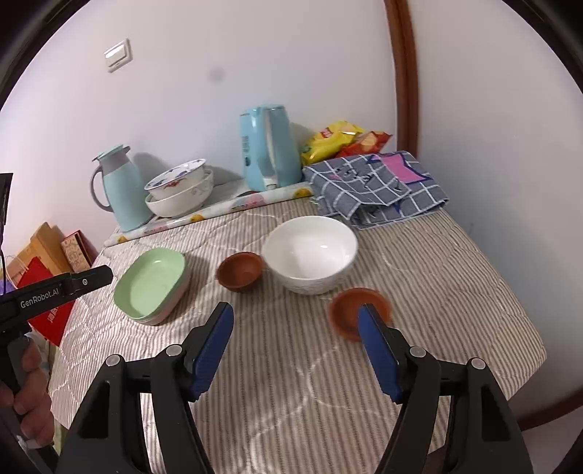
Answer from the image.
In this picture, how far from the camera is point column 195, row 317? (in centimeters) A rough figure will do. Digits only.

29

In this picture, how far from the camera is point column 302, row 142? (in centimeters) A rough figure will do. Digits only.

60

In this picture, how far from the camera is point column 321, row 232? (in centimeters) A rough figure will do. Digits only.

33

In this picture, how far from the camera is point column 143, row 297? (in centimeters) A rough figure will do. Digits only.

32

